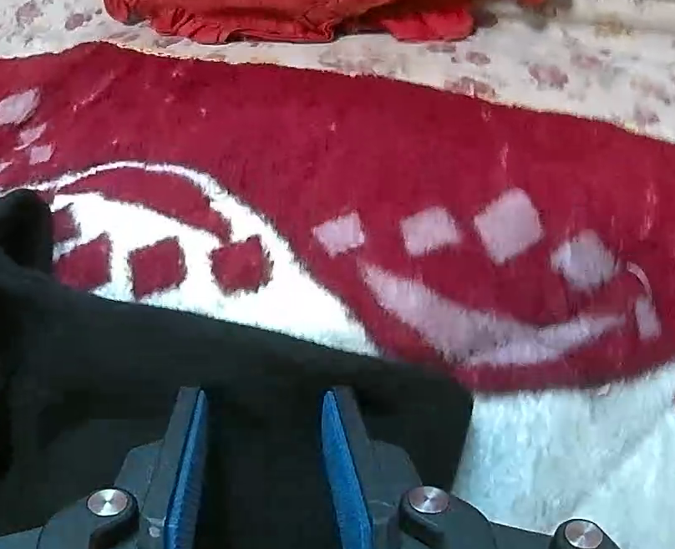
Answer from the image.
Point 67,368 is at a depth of 13 centimeters.
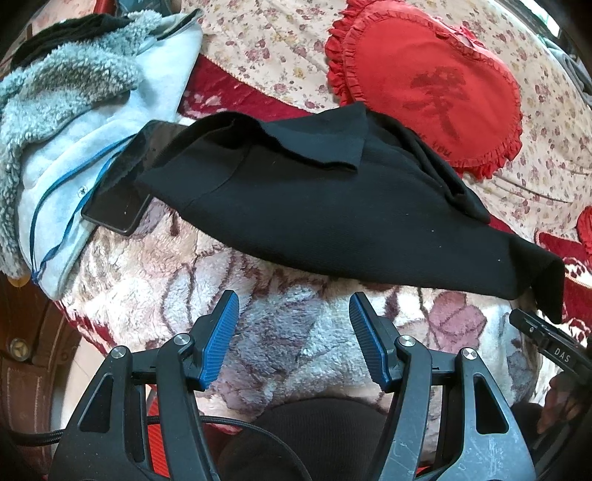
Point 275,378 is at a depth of 14 centimeters.
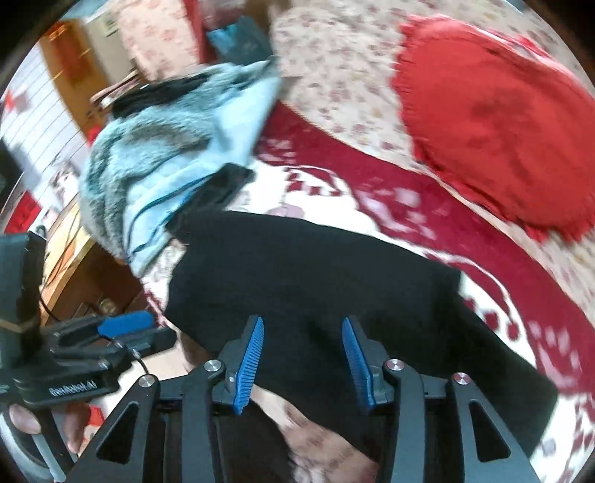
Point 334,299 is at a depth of 17 centimeters.
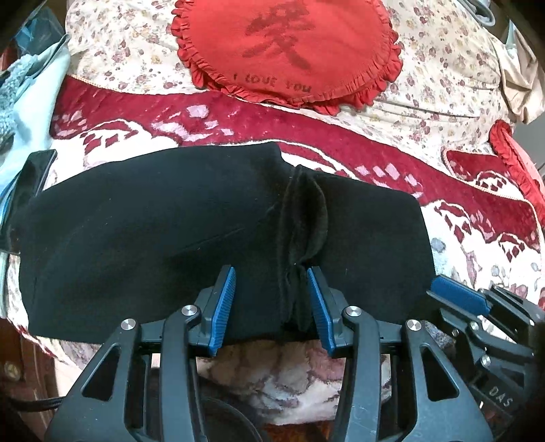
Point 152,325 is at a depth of 7 centimeters.
